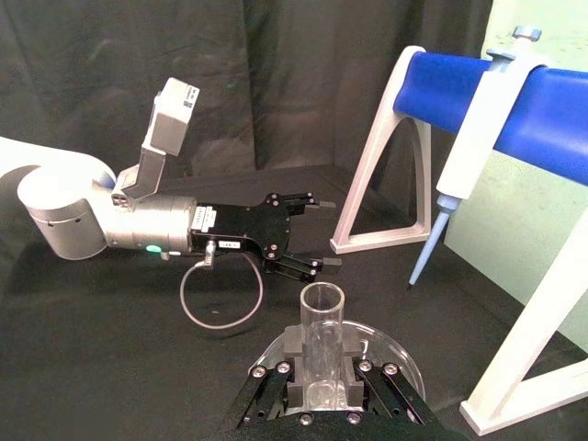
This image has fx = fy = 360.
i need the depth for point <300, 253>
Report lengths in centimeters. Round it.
53 cm or so.
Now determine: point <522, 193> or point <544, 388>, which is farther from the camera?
point <522, 193>
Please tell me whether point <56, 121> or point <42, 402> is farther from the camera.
Point <56, 121>, I'd say.
